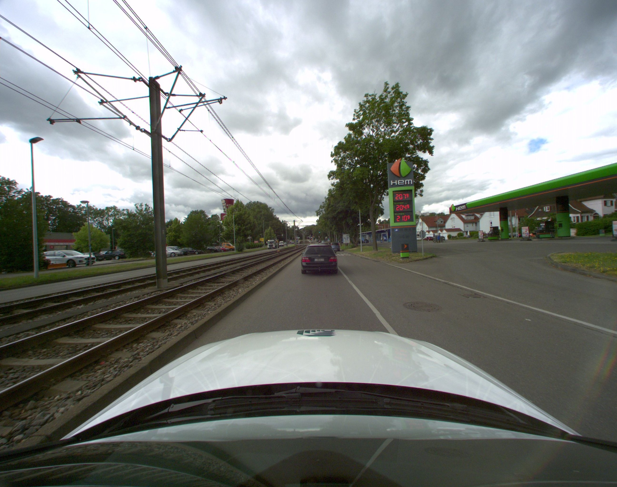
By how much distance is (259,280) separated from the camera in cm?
882

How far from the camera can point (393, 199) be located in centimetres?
1916

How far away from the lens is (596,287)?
6294 millimetres

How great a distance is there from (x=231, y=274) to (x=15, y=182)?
2124 centimetres

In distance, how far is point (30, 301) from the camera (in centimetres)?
693

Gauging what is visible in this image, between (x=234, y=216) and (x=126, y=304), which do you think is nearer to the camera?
(x=126, y=304)

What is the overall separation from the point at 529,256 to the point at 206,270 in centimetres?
1806

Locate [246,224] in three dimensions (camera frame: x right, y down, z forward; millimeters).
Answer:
(-14861, -3984, 51996)

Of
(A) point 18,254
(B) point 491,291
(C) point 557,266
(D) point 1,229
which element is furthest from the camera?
(A) point 18,254

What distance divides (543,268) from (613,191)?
25.6m

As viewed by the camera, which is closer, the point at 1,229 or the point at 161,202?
the point at 161,202

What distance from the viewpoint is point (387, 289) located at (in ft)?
24.2

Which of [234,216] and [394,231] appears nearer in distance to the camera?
[394,231]

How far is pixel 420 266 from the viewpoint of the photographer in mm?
12872

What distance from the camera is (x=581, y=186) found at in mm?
19523

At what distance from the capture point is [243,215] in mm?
52337

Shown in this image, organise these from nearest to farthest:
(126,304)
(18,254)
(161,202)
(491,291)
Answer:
(126,304) < (491,291) < (161,202) < (18,254)

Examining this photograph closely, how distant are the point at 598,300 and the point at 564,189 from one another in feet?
76.2

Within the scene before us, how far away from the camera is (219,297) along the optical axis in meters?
6.45

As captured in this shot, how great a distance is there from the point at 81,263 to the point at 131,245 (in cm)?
844

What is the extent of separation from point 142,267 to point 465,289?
2415 cm

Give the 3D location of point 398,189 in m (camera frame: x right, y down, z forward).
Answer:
(7.05, -4.24, 18.96)

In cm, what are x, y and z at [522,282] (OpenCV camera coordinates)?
(678, 128, 745)
